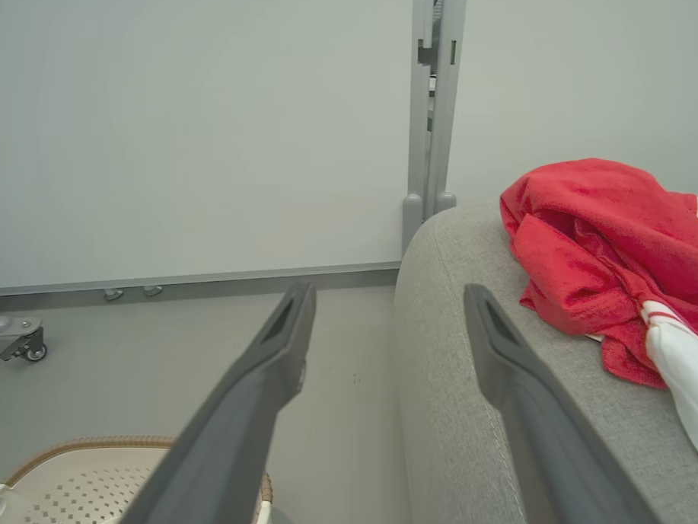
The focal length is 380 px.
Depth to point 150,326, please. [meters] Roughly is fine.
I'd say 0.80m.
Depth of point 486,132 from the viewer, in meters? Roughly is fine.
Looks like 0.66m.
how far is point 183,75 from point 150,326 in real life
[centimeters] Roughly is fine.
Around 50cm, point to point.
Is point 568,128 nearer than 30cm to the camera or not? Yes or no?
no
